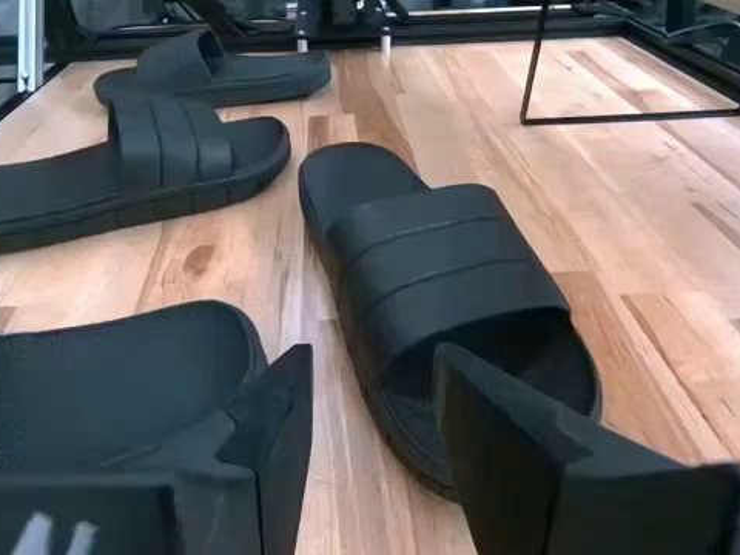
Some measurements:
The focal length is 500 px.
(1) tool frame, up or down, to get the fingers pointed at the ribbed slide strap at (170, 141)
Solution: Up
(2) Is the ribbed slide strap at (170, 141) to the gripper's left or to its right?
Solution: Left
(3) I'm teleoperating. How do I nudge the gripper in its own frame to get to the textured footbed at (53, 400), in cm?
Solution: 12.6cm left, 6.4cm down, 7.8cm forward
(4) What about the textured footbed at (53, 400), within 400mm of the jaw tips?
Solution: Yes
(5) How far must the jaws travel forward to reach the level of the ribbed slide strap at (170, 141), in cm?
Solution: Approximately 24.7cm
